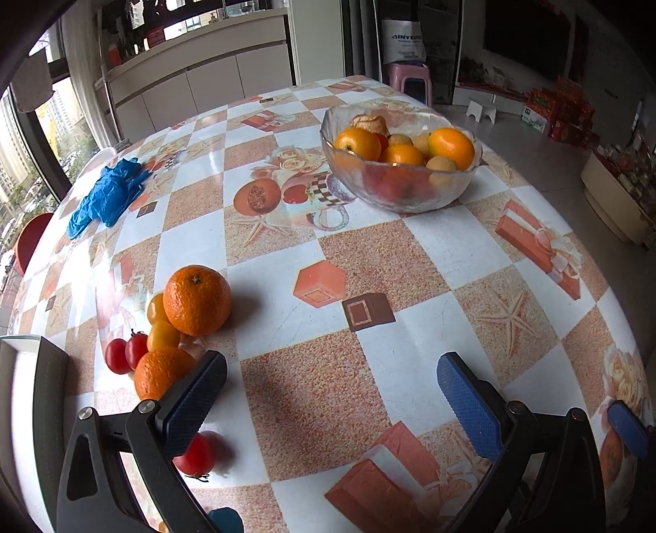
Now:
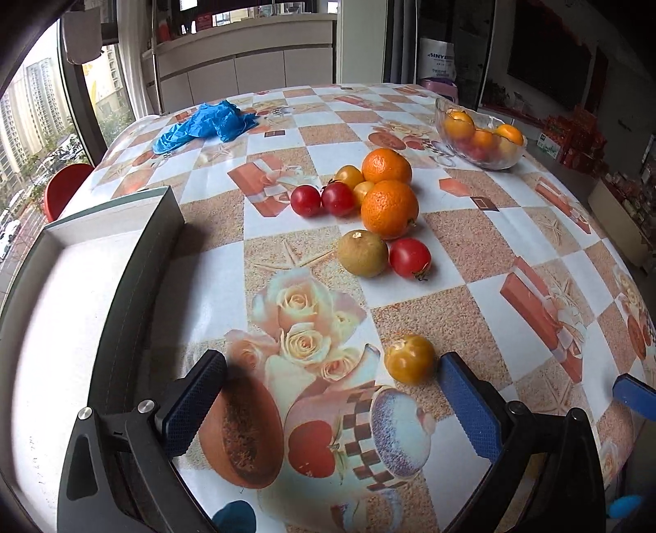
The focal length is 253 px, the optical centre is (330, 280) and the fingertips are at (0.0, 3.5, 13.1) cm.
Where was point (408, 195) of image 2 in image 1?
[171, 372]
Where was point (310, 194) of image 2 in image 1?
[116, 353]
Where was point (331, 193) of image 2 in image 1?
[131, 351]
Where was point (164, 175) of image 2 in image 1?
[66, 277]
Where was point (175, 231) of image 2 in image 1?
[61, 367]
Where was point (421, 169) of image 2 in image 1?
[280, 251]
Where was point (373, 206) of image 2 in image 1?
[140, 387]
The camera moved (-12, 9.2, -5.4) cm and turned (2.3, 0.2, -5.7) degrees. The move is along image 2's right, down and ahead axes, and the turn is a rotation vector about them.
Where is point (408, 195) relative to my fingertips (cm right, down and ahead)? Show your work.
Same point in image 1: (171, 372)
Lens distortion: too large to triangulate
Depth by eye ≈ 13.8 cm
Right of the camera ≈ 4.6 cm
Down from the camera ≈ -5.0 cm
Offset = (right, down, depth) − fingertips = (4.6, -5.0, 13.8) − (0.0, 3.5, 13.1) = (4.6, -8.5, 0.7) cm
Between the fingers? no
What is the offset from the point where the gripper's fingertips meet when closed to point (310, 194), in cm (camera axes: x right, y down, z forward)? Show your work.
Same point in image 1: (116, 353)
Lens distortion: too large to triangulate
Depth by eye ≈ 15.9 cm
Right of the camera ≈ -1.3 cm
Down from the camera ≈ -5.6 cm
Offset = (right, down, depth) − fingertips = (-1.3, -5.6, 15.9) − (0.0, 3.5, 13.1) = (-1.3, -9.1, 2.8) cm
Between the fingers? no
